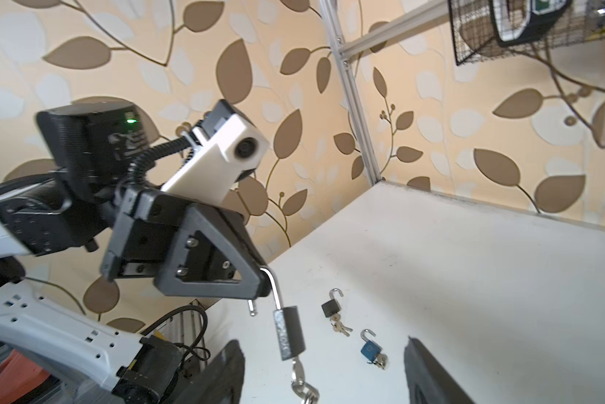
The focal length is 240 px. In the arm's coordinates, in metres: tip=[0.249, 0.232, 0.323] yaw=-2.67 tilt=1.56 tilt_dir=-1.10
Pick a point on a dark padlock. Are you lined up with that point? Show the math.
Dark padlock: pixel (331, 307)
Where the gripper would land if it went straight down: below the picture
Offset right in the picture ~ -0.085 m
Offset up in the picture ~ 0.307 m
Picture right, in the arm's axes = (cos(yaw), sin(yaw)) = (cos(-2.67), sin(-2.67)) = (-0.891, -0.454)
Picture up, in the arm's axes = (-sin(yaw), cos(yaw)) = (0.454, -0.891)
Move = offset right * picture right + offset up * picture up = -0.085 * (-0.891, -0.454) + 0.307 * (0.454, -0.891) = (0.215, -0.235) m
Target = tip + move = (0.249, 0.232) + (0.215, -0.235) = (0.464, -0.003) m
Length of the move = sqrt(0.215**2 + (-0.235)**2) = 0.319 m
Lined up (within 0.02 m)? 0.319 >= 0.02, so no
